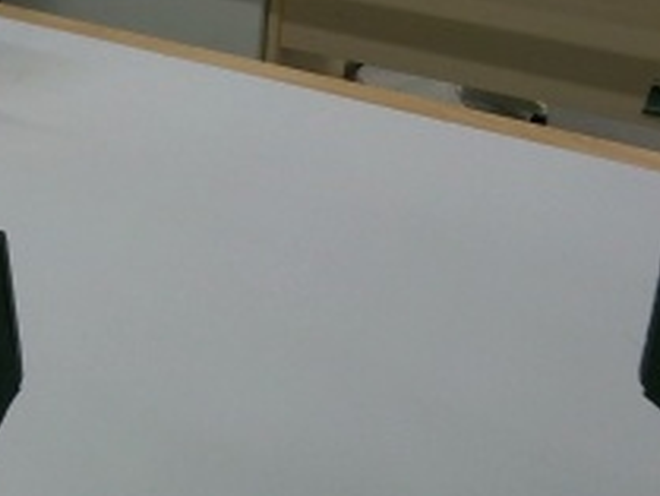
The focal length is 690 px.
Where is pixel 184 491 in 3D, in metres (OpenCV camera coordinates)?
(-0.037, 0.062, 0.175)

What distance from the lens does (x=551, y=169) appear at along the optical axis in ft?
1.261

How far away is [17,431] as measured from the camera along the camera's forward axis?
0.598ft

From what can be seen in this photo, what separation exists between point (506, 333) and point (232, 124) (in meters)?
0.205

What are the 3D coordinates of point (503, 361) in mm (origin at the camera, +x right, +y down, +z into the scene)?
(58, 38, 238)

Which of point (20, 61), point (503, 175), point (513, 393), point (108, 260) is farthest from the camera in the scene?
point (20, 61)

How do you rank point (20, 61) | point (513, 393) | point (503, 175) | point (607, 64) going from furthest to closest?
1. point (607, 64)
2. point (20, 61)
3. point (503, 175)
4. point (513, 393)

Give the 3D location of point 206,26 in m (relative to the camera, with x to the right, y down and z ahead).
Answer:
(-0.293, -0.524, 1.582)

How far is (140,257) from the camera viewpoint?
0.858ft

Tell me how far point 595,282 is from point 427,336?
0.288ft

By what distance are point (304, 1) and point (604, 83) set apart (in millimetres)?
652

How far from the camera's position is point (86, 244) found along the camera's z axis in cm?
26.3

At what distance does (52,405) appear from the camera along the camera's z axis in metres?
0.192

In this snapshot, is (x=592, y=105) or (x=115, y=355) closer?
(x=115, y=355)

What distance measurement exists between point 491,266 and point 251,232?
0.100 metres

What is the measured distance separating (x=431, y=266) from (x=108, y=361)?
13.5 cm

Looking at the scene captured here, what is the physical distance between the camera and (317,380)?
217 mm

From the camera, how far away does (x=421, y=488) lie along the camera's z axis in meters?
0.188

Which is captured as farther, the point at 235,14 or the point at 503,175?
the point at 235,14

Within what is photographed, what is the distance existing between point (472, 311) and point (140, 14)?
1.571 metres

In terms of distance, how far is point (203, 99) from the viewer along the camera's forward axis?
412 millimetres

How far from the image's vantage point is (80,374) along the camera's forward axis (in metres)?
0.204

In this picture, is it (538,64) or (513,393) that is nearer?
(513,393)
